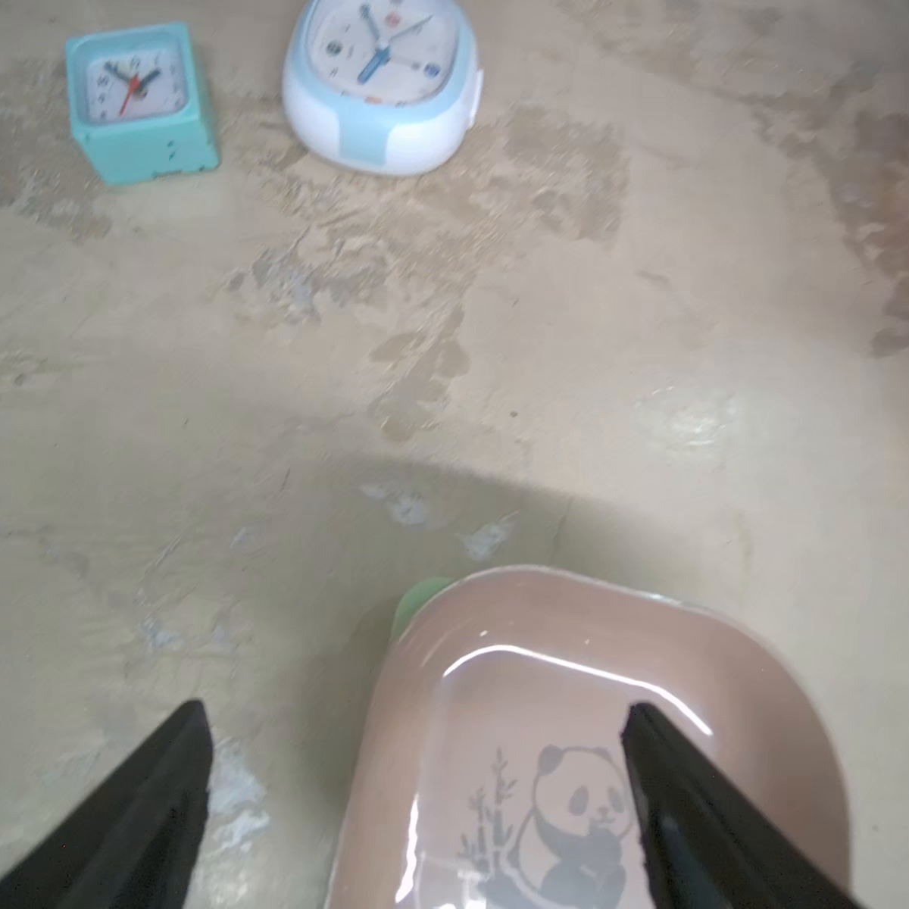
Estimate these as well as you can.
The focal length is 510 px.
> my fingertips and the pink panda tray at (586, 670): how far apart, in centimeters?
Something like 13.0 centimeters.
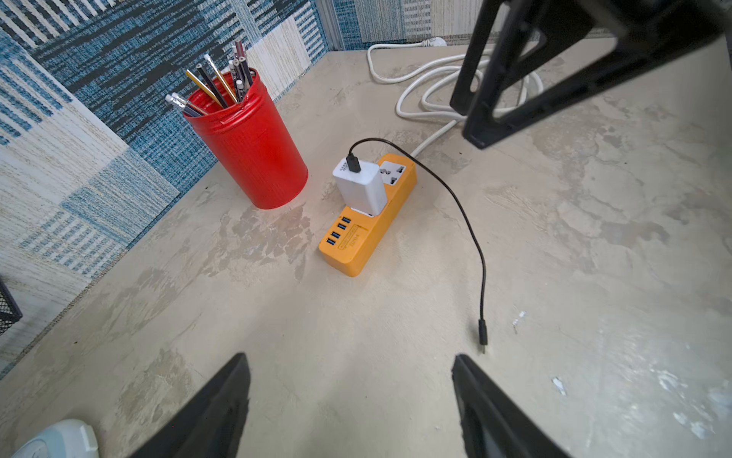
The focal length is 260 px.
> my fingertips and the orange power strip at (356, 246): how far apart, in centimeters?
Something like 18.7 centimeters.
